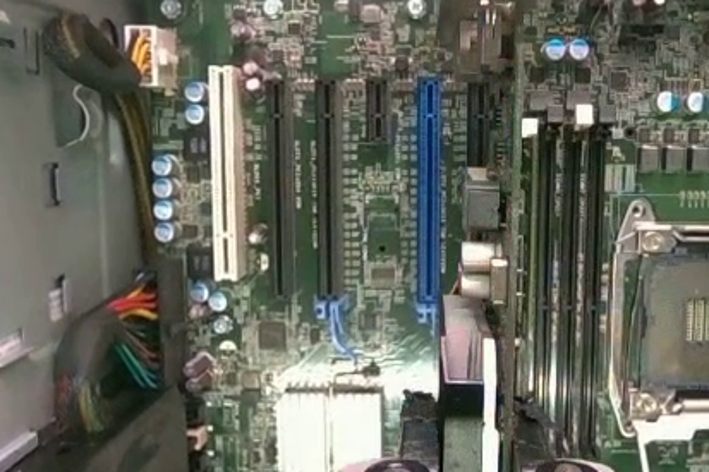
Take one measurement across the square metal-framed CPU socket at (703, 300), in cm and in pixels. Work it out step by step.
Physical size ≈ 8.0 cm
Endpoints: (703, 223), (703, 411)
Apparent size = 411 - 223 = 188 px
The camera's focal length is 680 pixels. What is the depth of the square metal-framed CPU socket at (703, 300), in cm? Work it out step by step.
Depth = focal length * physical size / apparent size = 680 * 8.0 / 188 = 28.9 cm
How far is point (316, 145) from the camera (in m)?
0.279
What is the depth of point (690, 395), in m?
0.286
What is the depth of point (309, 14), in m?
0.275
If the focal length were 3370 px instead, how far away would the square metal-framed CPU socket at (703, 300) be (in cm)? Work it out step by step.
Depth = focal length * physical size / apparent size = 3370 * 8.0 / 188 = 143.4 cm
